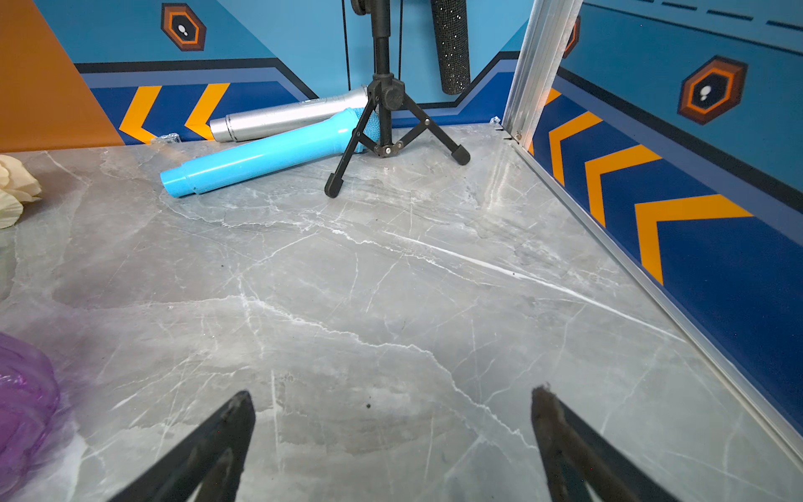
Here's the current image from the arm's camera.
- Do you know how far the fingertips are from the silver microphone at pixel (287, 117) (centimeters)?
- 37.7 centimeters.
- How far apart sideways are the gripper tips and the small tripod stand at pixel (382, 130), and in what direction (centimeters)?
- Left 1.6 centimeters.
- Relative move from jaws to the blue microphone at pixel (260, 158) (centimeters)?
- Left 14.6 centimeters / up 3.0 centimeters / forward 24.9 centimeters.
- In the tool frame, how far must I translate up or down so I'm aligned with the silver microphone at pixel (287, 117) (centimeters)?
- Up 6.2 centimeters.
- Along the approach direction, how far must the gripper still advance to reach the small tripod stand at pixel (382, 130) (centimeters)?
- 29.2 centimeters.
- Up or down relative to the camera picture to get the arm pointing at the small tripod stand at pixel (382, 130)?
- Up.
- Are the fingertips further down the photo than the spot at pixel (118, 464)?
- No.
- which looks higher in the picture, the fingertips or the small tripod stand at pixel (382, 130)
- The small tripod stand at pixel (382, 130).
